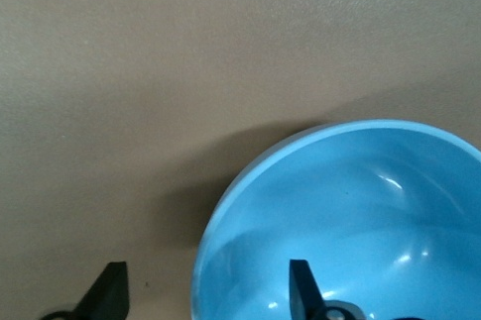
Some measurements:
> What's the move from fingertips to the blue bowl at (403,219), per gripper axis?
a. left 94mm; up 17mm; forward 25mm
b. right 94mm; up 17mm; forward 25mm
b.
